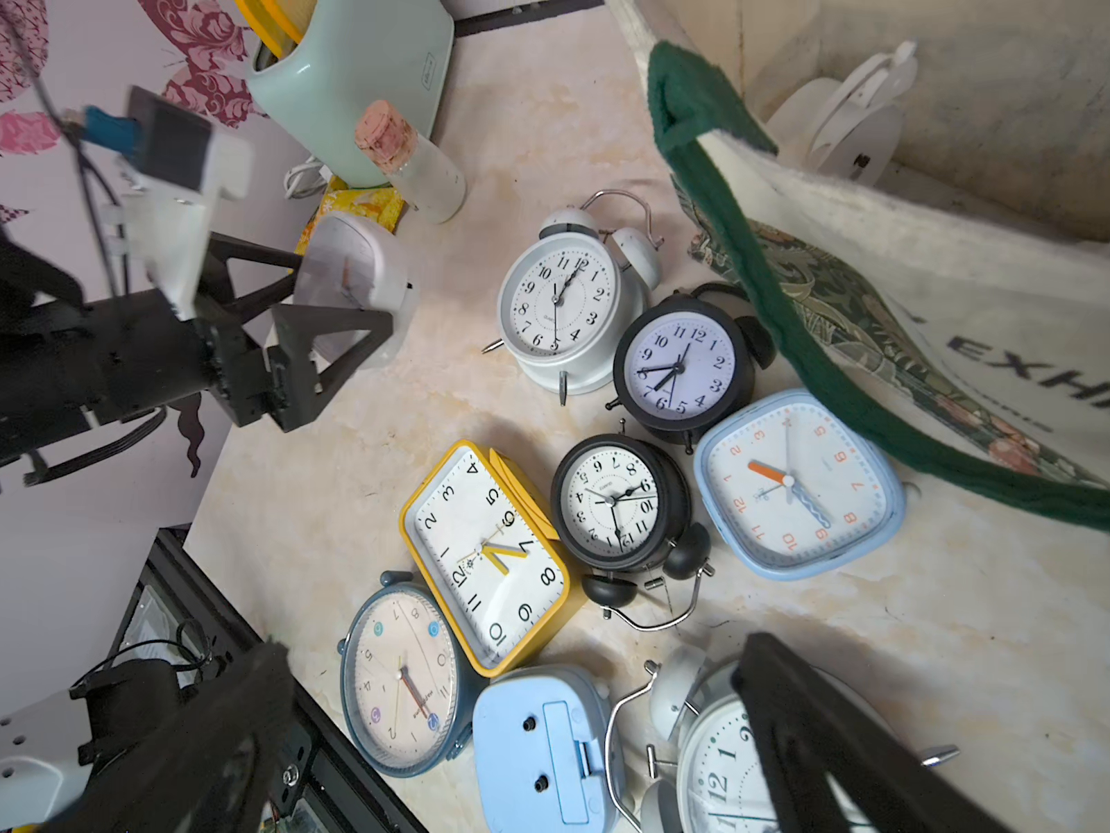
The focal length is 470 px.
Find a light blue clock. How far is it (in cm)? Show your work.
Position in the image: (414, 686)
Edge pixels: (357, 613), (450, 758)
Apparent size = √((450 − 357)² + (758 − 613)²) = 172 px
Real size ≈ 12.6 cm
Distance = focal length × real size / apparent size = 470 × 12.6 / 172 = 34.4 cm
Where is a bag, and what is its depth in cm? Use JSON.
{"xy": [936, 319], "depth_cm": 13.8}
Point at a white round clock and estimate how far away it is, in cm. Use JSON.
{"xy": [571, 302], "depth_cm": 35.8}
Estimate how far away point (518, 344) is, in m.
0.38
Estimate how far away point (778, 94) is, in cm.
29.3
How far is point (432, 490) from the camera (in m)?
0.39
